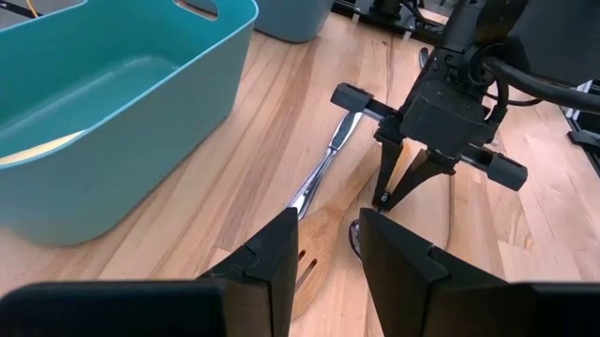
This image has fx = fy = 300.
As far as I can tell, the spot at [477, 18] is 21.1 cm from the camera.
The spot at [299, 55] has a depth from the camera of 47.1 cm.
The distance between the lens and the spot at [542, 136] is 47.7 cm.
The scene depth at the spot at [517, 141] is 45.2 cm.
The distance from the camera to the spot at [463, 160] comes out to 26.9 cm.
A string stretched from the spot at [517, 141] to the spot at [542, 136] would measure 6.5 cm.
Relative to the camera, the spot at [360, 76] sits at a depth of 47.1 cm.
